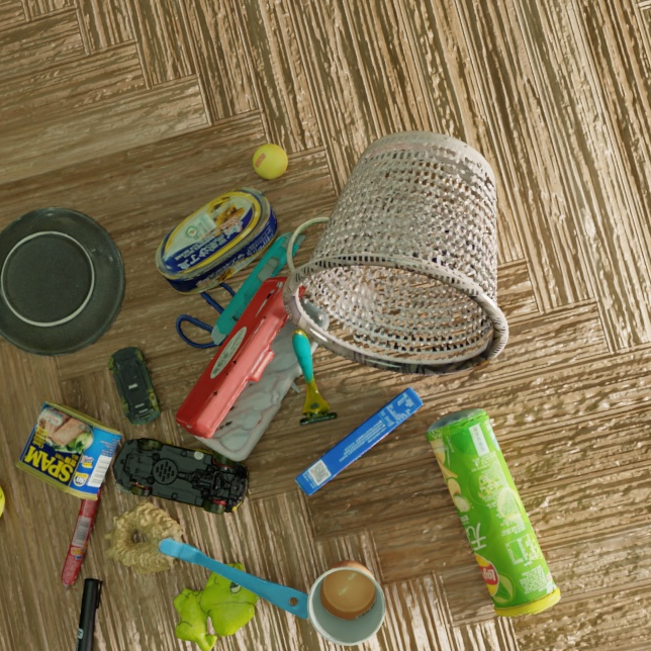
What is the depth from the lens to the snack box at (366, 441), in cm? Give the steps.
Edges: (300, 489), (418, 394)
Actual size across the line of sight ≈ 16.5 cm
Apparent size = √((418 − 300)² + (489 − 394)²) = 151 px
Focal length ≈ 930 px
Distance = focal length × actual size / apparent size = 930 × 16.5 / 151 = 101.6 cm
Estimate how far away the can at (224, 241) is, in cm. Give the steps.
Edges: (163, 277), (270, 203)
Actual size across the line of sight ≈ 14.8 cm
Apparent size = √((270 − 163)² + (277 − 203)²) = 130 px
Distance = focal length × actual size / apparent size = 930 × 14.8 / 130 = 105.9 cm
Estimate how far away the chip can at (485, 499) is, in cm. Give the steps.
Edges: (450, 413), (533, 614)
Actual size across the line of sight ≈ 23.4 cm
Apparent size = √((533 − 450)² + (614 − 413)²) = 217 px
Distance = focal length × actual size / apparent size = 930 × 23.4 / 217 = 100.3 cm
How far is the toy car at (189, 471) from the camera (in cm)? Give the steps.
Edges: (114, 459), (247, 490)
Actual size across the line of sight ≈ 15.5 cm
Apparent size = √((247 − 114)² + (490 − 459)²) = 137 px
Distance = focal length × actual size / apparent size = 930 × 15.5 / 137 = 105.2 cm
